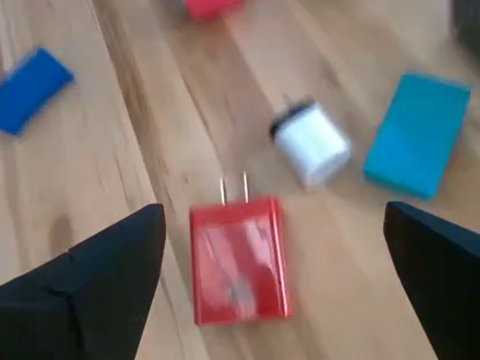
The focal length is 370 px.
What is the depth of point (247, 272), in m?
0.172
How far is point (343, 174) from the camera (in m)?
0.206
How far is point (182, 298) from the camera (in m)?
0.201
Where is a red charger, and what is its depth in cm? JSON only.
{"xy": [240, 259], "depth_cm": 17.4}
